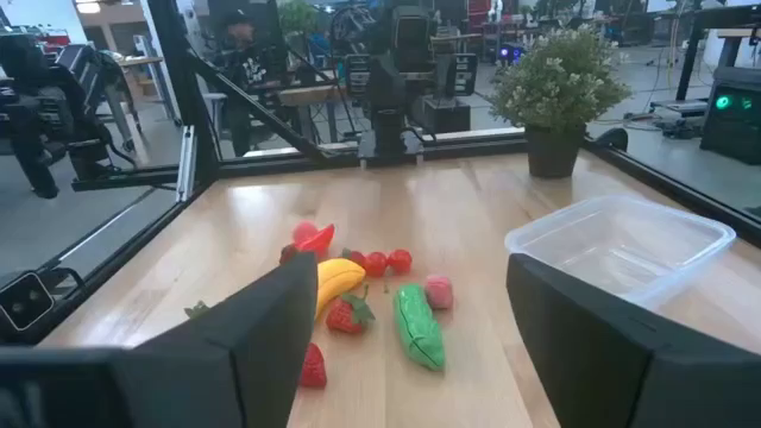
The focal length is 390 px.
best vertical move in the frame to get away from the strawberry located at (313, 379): up
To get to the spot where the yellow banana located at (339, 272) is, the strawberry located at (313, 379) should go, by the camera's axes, 0.009 meters right, 0.064 meters up and 0.098 meters forward.
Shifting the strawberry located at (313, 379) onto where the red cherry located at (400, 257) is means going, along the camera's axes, 0.071 meters right, 0.076 meters up and 0.126 meters forward.
